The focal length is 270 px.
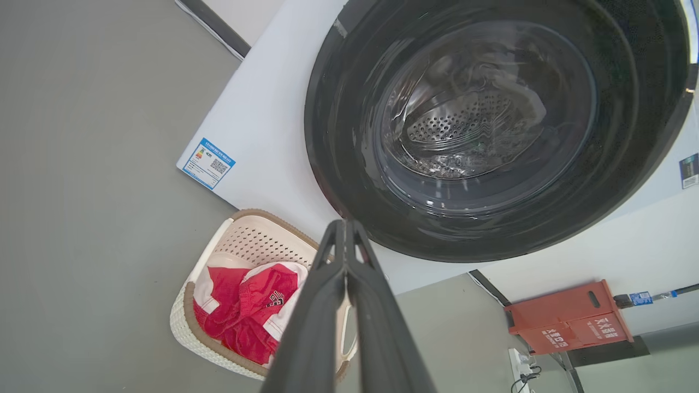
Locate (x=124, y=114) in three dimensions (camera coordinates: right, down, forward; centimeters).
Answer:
(-45.5, -14.9, 53.1)

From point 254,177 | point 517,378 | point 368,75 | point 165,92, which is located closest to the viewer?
point 368,75

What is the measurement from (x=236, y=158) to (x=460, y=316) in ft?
3.598

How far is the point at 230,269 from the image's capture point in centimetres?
51.0

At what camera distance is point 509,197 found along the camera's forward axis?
0.460 metres

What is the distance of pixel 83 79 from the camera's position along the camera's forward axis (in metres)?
0.507

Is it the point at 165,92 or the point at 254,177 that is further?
the point at 165,92

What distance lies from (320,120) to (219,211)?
1.090ft

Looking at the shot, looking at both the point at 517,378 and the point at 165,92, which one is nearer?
the point at 165,92

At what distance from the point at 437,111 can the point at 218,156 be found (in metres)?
0.396

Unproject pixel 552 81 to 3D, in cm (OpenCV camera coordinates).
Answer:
(27.5, -14.3, 34.9)

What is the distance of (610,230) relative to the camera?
1.026 meters

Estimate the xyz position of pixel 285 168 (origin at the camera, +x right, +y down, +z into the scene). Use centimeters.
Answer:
(-11.4, -3.5, 49.2)

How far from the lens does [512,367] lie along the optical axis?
119.9 centimetres

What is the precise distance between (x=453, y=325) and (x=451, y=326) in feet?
0.053

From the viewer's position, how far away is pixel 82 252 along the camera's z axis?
1.254 feet

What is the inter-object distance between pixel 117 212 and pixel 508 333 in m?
1.711

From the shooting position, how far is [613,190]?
373 mm

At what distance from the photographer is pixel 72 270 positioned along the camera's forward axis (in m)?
0.364

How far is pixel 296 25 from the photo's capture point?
0.336 metres

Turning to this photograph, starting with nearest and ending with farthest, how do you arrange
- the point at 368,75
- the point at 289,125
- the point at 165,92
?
the point at 368,75 < the point at 289,125 < the point at 165,92

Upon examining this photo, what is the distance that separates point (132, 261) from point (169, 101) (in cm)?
38.8

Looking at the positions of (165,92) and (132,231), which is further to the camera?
(165,92)
